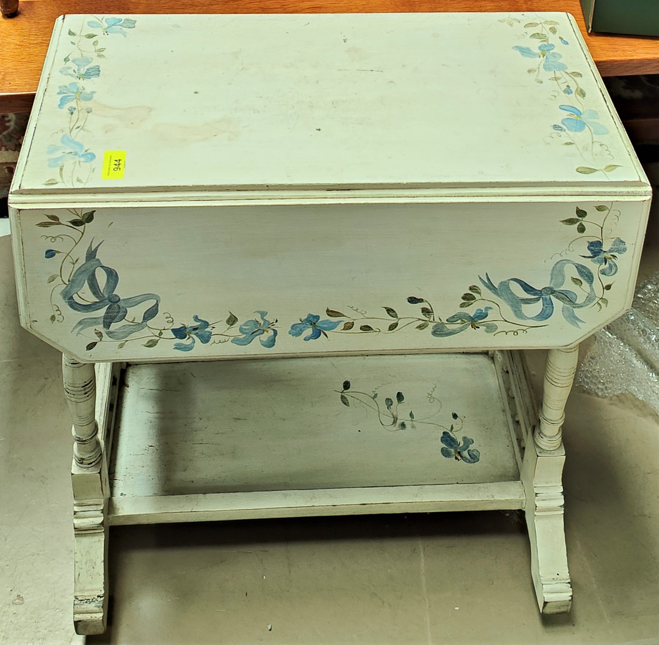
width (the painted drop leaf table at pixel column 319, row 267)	2.1 ft
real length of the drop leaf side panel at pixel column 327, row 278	2.0 ft
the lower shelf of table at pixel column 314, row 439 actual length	1.6 ft
